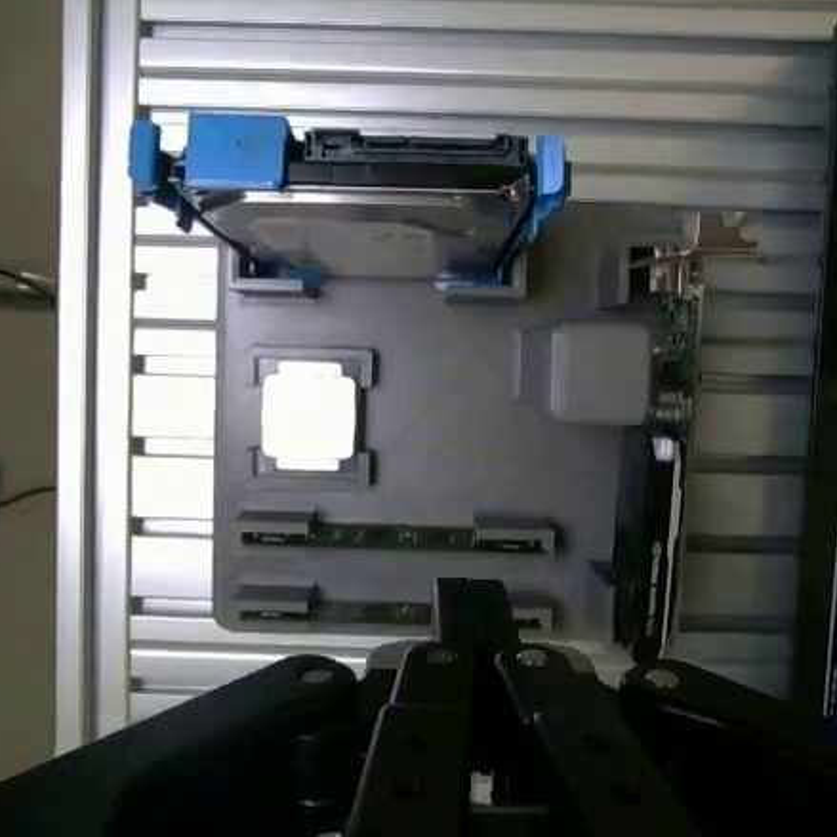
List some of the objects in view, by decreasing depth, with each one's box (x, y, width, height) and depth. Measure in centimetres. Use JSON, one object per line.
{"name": "gray plastic block", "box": [236, 583, 79, 35], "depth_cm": 34.0}
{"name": "gray plastic block", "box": [511, 593, 44, 40], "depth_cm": 33.7}
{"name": "gray plastic block", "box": [233, 511, 82, 29], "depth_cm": 33.5}
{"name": "gray plastic block", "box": [475, 515, 82, 40], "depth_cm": 33.3}
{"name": "gray plastic block", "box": [595, 246, 36, 65], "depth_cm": 32.8}
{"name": "gray plastic block", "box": [225, 250, 93, 49], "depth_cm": 31.4}
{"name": "gray plastic block", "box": [444, 255, 84, 48], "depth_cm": 31.1}
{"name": "gray plastic block", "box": [519, 320, 133, 105], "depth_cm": 21.3}

